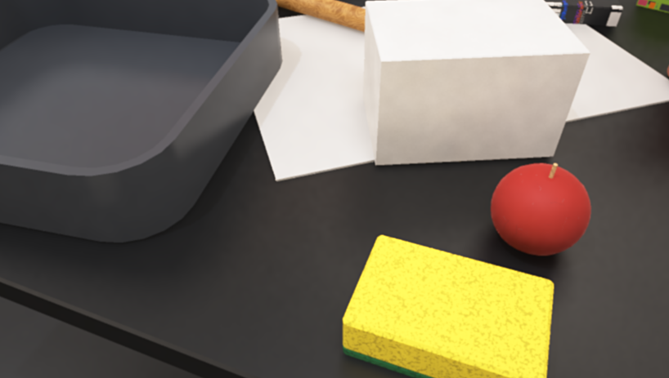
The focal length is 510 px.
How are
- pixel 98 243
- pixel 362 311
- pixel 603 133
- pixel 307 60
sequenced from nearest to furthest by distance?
pixel 362 311
pixel 98 243
pixel 603 133
pixel 307 60

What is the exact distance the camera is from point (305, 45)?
22.17 inches

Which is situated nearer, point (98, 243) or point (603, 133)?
point (98, 243)

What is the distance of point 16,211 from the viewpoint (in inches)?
13.93

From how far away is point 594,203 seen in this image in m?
0.377

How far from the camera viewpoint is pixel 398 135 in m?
0.390

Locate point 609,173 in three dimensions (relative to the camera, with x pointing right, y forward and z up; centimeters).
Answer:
(21.9, 40.2, 1.2)

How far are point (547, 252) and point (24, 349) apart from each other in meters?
0.999

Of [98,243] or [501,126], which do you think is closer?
[98,243]

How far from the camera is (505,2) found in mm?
413

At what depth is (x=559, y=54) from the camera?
35.1 centimetres

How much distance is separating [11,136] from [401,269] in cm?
36.1

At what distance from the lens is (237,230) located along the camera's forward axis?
36.2 centimetres

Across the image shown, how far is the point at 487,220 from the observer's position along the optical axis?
367 millimetres

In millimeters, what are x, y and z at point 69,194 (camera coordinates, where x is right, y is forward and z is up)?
(-169, 325, -4)

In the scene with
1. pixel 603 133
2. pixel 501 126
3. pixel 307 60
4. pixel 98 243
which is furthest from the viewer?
pixel 307 60

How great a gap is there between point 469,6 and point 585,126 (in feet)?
0.495

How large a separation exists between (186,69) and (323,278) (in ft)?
0.981

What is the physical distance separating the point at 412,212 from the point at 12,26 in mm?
500

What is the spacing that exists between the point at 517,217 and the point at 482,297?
0.064m

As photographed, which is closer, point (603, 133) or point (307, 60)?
point (603, 133)

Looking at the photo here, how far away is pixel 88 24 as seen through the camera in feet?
1.954

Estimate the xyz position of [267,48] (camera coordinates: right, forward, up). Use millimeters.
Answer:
(-64, 479, 132)
